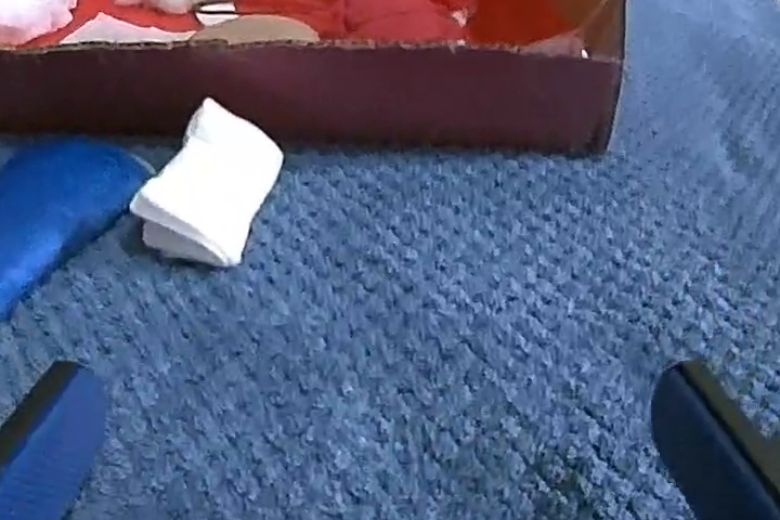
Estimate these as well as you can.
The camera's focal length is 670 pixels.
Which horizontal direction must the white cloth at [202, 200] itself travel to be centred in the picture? Right.
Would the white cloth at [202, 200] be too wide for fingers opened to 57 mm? No.
